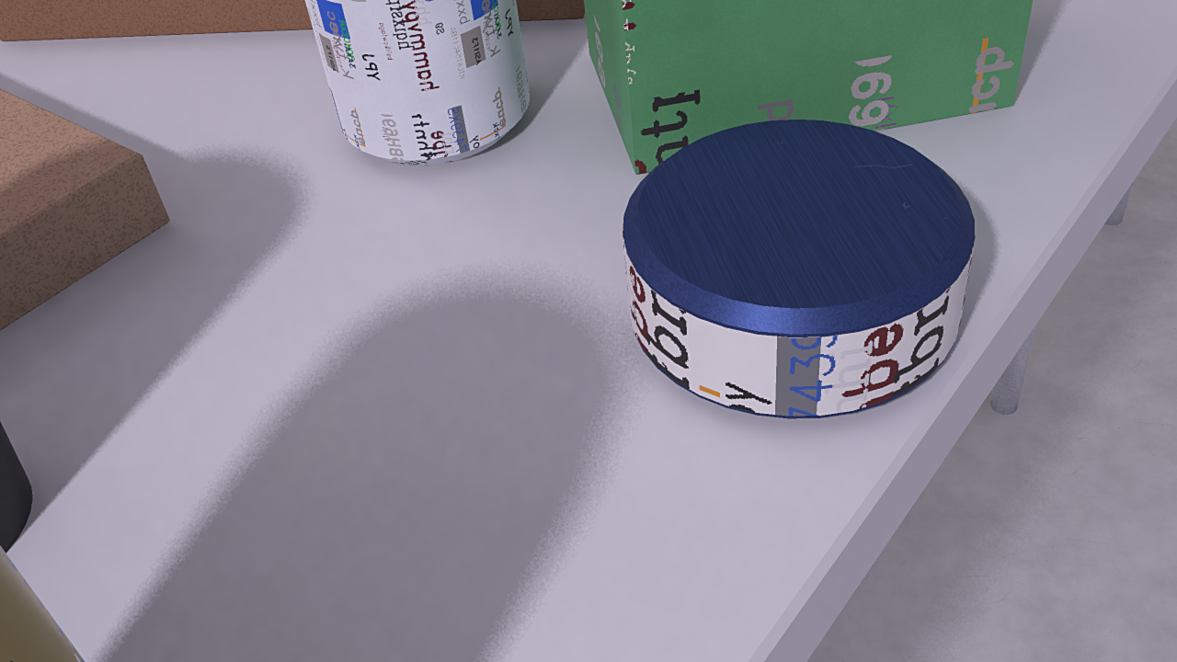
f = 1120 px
* **pixel (208, 142) depth estimate (cm):** 39
* **d_depth(pixel (445, 58), the can seen at (797, 268)) (cm):** 8
* **depth of pixel (411, 59) (cm):** 33
* **depth reading for pixel (53, 224) (cm):** 32
* **pixel (641, 249)/pixel (750, 50) closer to camera:** pixel (641, 249)
* **sensor-to-pixel (658, 58) distance (cm):** 32
